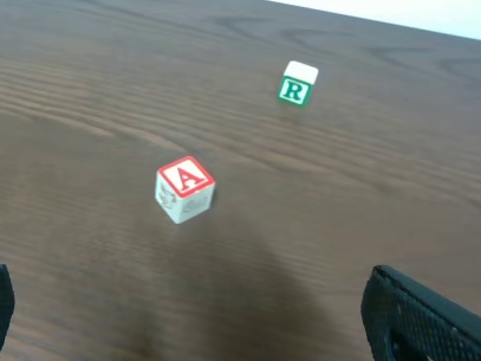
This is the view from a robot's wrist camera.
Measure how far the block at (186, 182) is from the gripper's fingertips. Around 16.7 centimeters
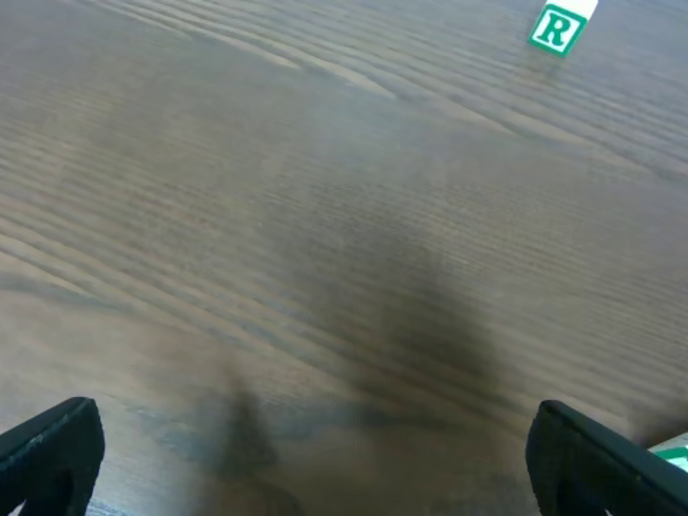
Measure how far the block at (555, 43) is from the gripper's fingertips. Around 34.3 centimeters
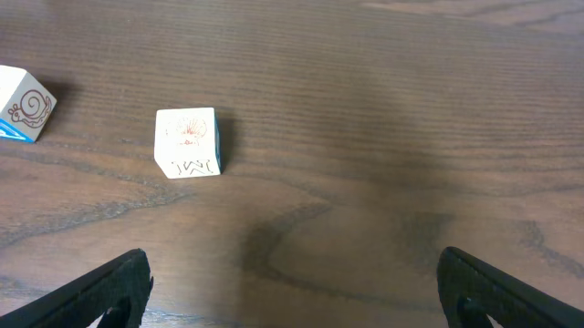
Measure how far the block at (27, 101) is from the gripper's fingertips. Around 17.1 centimeters
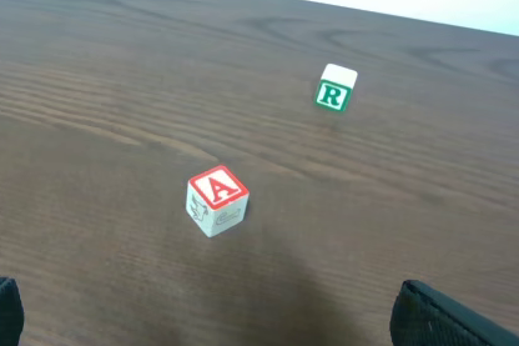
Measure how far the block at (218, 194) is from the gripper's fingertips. Around 16.6 centimeters
